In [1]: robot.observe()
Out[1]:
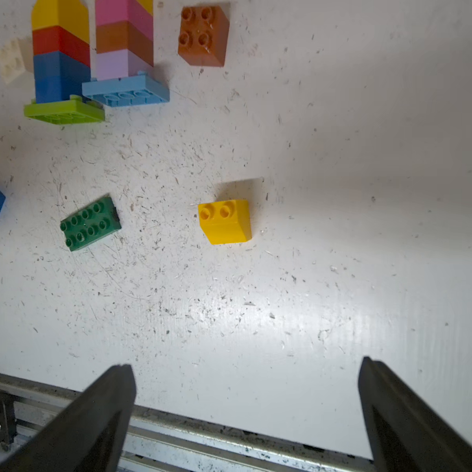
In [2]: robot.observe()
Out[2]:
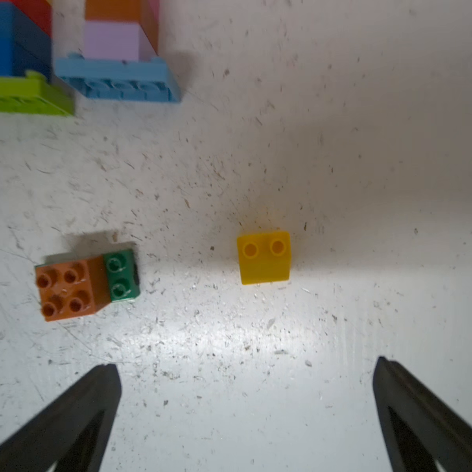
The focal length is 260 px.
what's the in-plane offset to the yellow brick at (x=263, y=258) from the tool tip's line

Right by 0.012 meters and up by 0.004 meters

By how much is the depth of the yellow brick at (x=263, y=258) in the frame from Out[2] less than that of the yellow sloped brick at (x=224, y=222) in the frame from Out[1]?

0.040 meters

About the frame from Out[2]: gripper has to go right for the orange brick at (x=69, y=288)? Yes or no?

No

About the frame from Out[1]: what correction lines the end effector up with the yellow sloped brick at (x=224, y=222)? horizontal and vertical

Left by 0.013 meters and up by 0.006 meters

